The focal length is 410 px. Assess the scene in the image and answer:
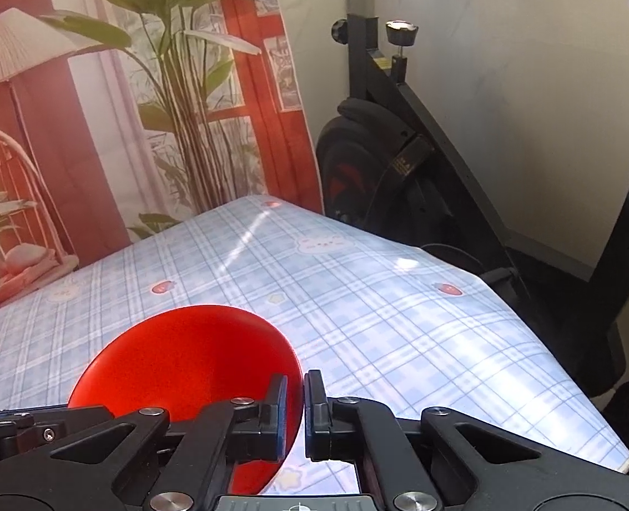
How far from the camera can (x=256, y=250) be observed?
488 mm

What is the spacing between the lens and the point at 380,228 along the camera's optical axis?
843 mm

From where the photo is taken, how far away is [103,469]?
0.059 metres

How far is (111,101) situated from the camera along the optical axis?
626 mm

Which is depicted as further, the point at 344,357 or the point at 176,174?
the point at 176,174

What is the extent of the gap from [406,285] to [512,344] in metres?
0.118

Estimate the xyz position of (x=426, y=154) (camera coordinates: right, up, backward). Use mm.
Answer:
(192, 173, -679)

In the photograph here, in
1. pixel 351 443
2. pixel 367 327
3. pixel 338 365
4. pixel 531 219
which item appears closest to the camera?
pixel 351 443

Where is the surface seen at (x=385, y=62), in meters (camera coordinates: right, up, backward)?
(0.134, 0.362, -0.712)

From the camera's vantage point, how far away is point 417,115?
0.675 m

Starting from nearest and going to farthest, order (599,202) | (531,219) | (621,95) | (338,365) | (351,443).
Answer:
(351,443), (338,365), (621,95), (599,202), (531,219)

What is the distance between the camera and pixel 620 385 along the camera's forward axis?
685mm

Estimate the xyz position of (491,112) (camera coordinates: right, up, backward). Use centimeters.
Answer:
(40.4, 32.9, -84.7)

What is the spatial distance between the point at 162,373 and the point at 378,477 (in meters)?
0.154

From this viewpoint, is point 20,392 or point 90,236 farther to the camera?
point 90,236

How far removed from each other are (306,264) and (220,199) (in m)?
0.412

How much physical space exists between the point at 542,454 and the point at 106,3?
781mm

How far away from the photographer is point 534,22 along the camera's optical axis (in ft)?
2.113

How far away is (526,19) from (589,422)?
77.5 cm

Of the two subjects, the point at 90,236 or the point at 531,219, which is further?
the point at 531,219

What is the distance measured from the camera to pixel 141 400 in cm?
18.0

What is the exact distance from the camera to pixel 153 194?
2.408ft

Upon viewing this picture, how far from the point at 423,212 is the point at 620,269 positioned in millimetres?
394
